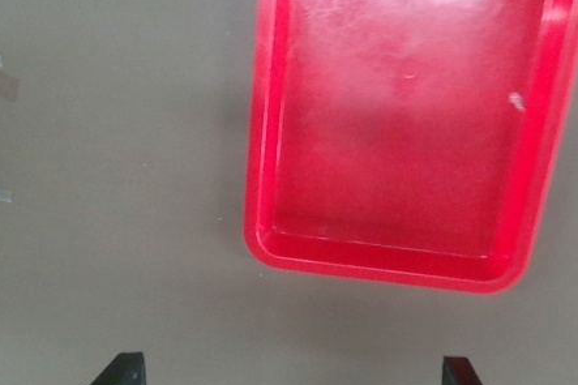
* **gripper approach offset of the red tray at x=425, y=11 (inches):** 11.3
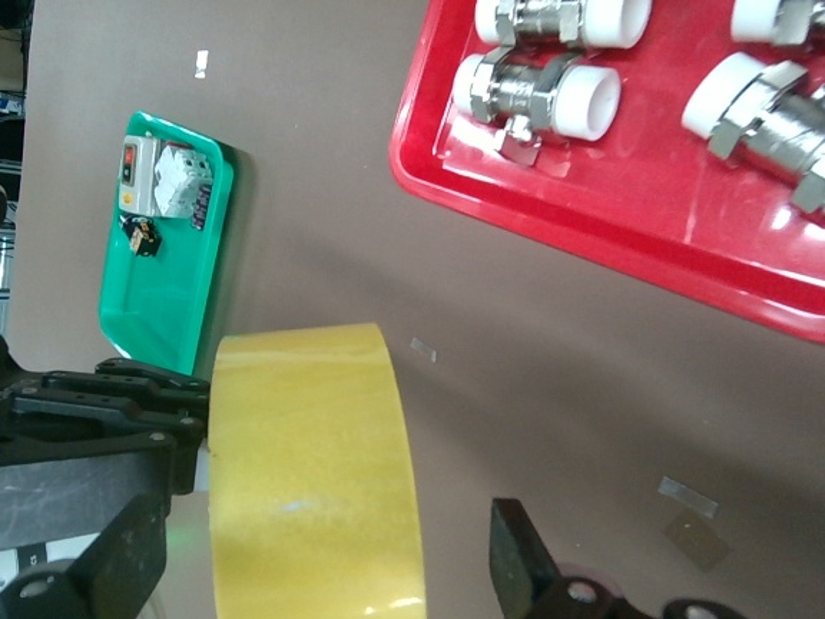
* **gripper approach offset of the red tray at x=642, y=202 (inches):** 7.3
